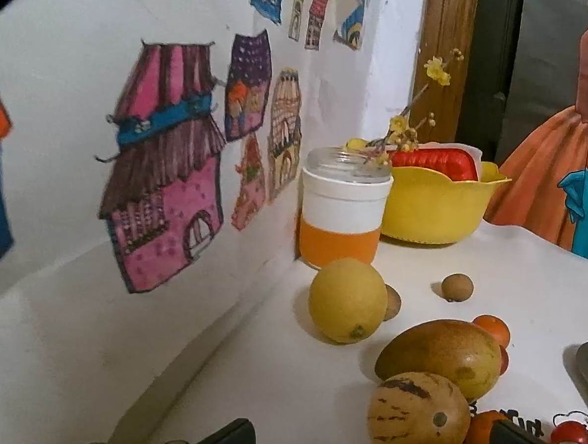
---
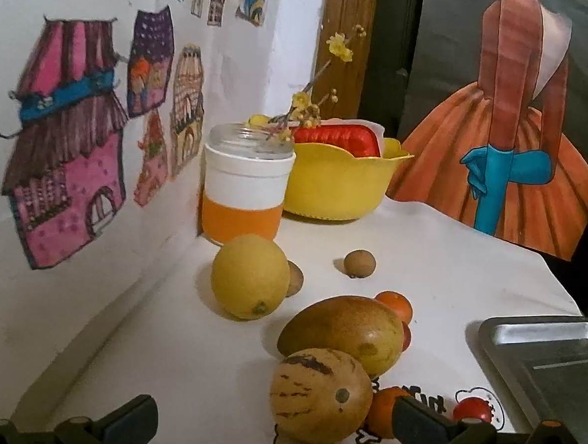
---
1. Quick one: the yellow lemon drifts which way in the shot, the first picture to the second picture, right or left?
left
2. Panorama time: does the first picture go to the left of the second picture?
yes
